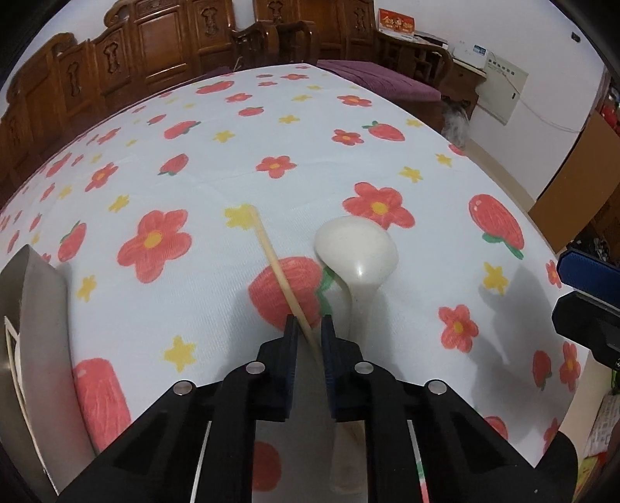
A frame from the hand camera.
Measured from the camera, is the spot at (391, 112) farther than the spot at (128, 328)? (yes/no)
Yes
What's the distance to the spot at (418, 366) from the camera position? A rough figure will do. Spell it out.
Twelve centimetres
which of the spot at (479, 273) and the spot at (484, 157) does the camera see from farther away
The spot at (484, 157)
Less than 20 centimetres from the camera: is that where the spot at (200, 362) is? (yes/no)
Yes
